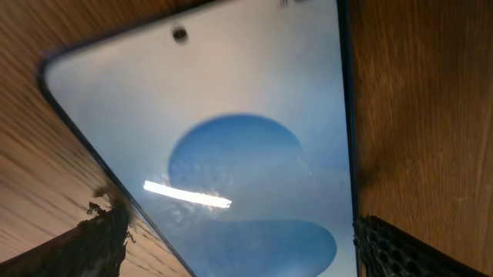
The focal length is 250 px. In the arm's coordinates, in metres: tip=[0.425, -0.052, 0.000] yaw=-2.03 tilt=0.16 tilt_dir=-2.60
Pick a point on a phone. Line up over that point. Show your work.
Phone: pixel (201, 99)
Spot straight below the gripper: (242, 215)
Gap right in the image ≈ -0.012 m
Gap up in the image ≈ 0.050 m
Image right, in the arm's axes = (cos(yaw), sin(yaw)) = (cos(-2.03), sin(-2.03)) = (-0.443, -0.896)
Image up, in the arm's axes = (-sin(yaw), cos(yaw)) = (0.896, -0.443)
Move = gap right × image right + gap up × image up = -0.012 × (-0.443, -0.896) + 0.050 × (0.896, -0.443) = (0.050, -0.011) m
Target = tip + move = (0.425, -0.052) + (0.050, -0.011) = (0.475, -0.063) m
Distance to move = √(0.050² + (-0.011)²) = 0.051 m
Already lined up (within 0.02 m)? 0.051 ≥ 0.02, so no
